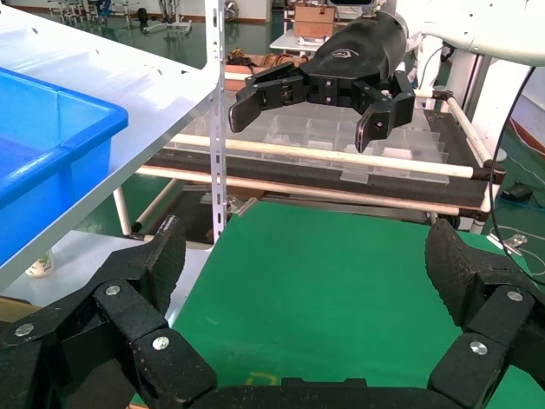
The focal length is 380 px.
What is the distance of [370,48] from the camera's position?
1.110 ft

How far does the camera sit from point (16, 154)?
385 millimetres

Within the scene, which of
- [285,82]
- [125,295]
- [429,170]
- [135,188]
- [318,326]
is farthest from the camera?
[135,188]

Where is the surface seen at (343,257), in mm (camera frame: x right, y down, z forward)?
(132, 98, 696)

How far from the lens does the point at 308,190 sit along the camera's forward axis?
3.376ft

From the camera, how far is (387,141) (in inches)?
43.76

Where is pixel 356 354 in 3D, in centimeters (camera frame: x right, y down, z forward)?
(11.9, 21.2, 52.5)

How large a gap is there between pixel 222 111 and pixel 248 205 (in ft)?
0.775

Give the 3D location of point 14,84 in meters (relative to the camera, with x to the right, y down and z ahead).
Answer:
(-0.243, -0.113, 0.364)

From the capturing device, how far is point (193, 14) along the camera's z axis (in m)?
4.882

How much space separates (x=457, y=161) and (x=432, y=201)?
145mm

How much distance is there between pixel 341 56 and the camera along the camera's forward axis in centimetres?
33.3

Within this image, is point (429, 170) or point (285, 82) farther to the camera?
point (429, 170)

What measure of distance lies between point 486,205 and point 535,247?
150.5 cm

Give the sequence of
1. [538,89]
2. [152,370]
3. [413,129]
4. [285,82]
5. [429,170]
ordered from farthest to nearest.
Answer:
[538,89], [413,129], [429,170], [285,82], [152,370]

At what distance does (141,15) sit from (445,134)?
188.84 inches

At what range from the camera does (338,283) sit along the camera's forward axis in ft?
2.106

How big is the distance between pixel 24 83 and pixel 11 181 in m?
0.164

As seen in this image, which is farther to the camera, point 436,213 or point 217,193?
point 436,213

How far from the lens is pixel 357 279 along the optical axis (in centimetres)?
65.1

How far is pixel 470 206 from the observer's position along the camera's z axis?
0.936 metres

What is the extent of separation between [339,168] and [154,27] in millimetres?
4768
